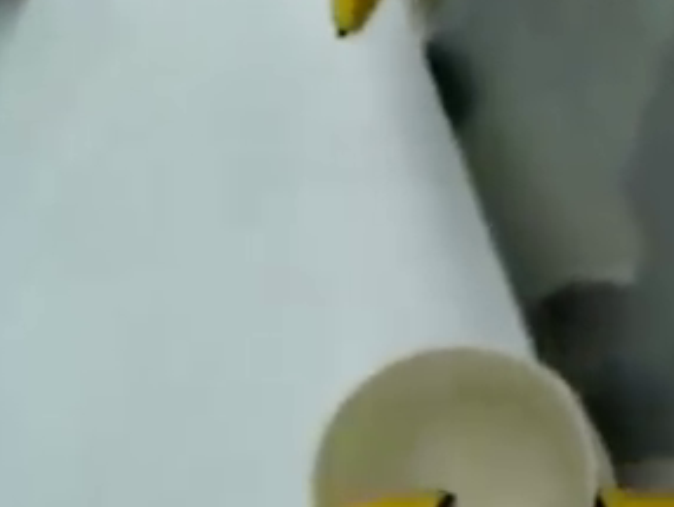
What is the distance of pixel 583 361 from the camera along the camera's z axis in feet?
0.694

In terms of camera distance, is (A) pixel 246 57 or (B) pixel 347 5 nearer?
(B) pixel 347 5

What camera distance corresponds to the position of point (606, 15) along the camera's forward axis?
177mm

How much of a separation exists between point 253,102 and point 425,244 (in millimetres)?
147

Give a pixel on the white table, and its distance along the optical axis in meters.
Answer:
[126, 314], 0.292 meters

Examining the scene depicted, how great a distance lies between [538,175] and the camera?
23.2cm

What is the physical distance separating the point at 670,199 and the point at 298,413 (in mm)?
200

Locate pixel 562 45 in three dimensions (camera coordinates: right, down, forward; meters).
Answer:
(0.099, -0.100, 0.204)

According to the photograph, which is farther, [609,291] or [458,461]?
[609,291]

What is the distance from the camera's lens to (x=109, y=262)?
30.7 centimetres

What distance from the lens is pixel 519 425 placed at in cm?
11.4

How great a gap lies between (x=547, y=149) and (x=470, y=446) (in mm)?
163

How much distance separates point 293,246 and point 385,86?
0.349 ft

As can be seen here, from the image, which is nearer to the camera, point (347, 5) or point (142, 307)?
point (347, 5)

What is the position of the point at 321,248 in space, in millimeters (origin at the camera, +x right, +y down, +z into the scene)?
(-8, -2, 265)

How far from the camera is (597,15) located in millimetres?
181

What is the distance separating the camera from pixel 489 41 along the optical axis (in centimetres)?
24.5

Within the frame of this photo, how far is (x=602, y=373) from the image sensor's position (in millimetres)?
202

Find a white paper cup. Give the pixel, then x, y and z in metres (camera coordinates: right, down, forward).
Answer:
[453, 461], at (0.028, 0.053, 0.119)
